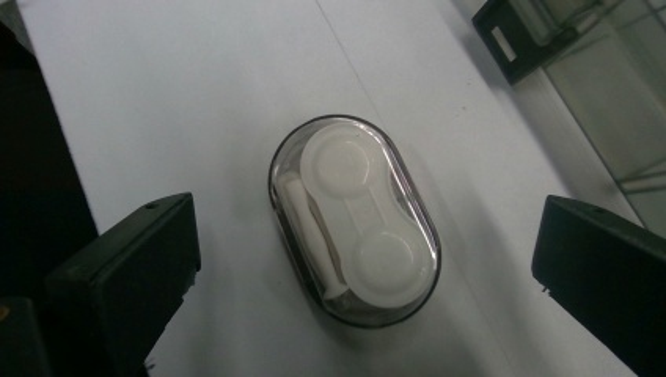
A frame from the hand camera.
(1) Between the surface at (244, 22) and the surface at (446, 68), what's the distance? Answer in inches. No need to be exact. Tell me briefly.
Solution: Measured point to point, the surface at (244, 22) and the surface at (446, 68) are 3 in apart.
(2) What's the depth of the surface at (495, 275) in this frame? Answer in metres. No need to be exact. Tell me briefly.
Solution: Relative to the camera, the surface at (495, 275) sits at a depth of 0.11 m.
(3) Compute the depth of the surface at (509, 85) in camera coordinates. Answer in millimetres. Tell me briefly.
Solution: The z-distance from the camera to the surface at (509, 85) is 116 mm.
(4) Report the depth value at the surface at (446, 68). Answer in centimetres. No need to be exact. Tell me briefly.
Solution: The camera is separated from the surface at (446, 68) by 12 cm.
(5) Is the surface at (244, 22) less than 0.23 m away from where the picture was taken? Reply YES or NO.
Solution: YES.
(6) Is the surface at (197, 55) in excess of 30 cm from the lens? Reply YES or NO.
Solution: NO.
